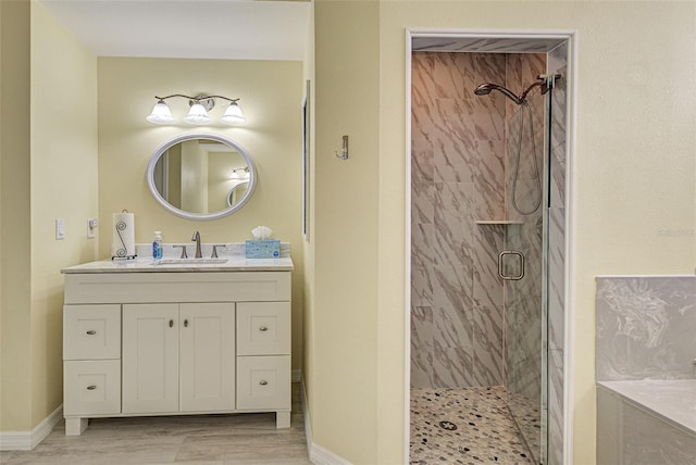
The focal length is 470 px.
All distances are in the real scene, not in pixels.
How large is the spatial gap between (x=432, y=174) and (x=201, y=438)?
218 centimetres

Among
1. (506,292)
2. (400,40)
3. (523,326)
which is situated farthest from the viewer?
(506,292)

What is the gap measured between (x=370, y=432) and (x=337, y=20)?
1.87 metres

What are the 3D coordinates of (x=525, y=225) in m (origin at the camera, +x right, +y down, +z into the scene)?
(0.98, -0.04, 2.58)

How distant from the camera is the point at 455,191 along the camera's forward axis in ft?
10.7

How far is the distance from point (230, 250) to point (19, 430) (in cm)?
154

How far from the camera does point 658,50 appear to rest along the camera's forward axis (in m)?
2.11

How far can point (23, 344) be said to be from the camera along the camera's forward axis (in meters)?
2.49

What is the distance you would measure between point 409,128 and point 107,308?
192 centimetres

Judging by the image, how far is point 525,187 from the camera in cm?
254

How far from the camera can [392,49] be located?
2.05 meters

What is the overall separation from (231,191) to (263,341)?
46.0 inches

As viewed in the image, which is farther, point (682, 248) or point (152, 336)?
point (152, 336)

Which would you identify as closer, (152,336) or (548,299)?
(548,299)

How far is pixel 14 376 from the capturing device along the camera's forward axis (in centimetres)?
249

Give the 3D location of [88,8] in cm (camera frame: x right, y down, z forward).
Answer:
(-142, -123, 256)

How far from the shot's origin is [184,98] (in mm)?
3291

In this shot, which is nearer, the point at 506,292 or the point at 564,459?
the point at 564,459

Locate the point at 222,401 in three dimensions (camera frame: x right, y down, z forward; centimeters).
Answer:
(-72, 97, 268)

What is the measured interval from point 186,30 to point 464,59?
6.04ft

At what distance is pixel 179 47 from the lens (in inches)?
121

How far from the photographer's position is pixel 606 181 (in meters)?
2.10

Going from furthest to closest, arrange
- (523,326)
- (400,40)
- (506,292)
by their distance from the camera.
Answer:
(506,292), (523,326), (400,40)
